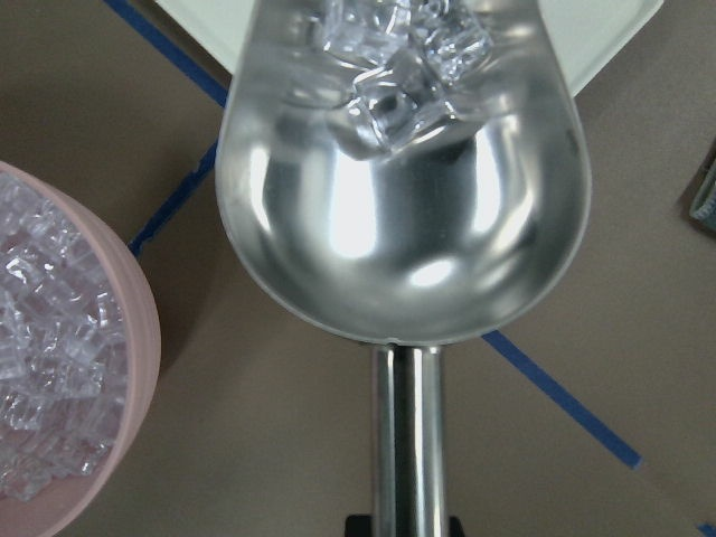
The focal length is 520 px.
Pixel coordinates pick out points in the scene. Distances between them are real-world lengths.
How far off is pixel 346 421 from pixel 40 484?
0.18 metres

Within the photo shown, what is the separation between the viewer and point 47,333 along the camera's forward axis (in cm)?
28.1

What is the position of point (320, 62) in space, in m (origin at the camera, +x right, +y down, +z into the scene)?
(-0.012, -0.062, 0.157)

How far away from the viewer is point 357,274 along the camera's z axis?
134mm

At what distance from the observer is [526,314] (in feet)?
1.05

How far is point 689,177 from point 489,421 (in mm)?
190

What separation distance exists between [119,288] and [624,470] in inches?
12.10

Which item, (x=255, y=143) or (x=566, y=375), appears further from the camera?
(x=566, y=375)

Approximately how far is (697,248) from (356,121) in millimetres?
261

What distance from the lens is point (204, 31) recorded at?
0.32 meters

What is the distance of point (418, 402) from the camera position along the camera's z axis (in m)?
0.12

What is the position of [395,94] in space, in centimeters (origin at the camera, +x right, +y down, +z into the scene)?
(1.1, -5.0, 15.2)

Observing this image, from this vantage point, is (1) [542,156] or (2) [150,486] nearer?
(1) [542,156]

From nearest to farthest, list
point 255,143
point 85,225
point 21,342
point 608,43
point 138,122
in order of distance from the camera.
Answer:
point 255,143 → point 85,225 → point 21,342 → point 608,43 → point 138,122

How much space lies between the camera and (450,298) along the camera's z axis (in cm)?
13.1

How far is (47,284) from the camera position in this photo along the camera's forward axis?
0.28 metres

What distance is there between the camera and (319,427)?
33.1 centimetres

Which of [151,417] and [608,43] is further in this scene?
[151,417]

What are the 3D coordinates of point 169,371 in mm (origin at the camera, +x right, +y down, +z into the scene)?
(-124, 68, 337)

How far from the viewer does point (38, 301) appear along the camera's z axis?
27.9 centimetres

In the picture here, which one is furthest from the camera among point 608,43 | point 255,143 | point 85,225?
point 608,43

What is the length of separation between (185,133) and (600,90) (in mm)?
257

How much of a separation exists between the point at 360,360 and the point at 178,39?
9.23 inches
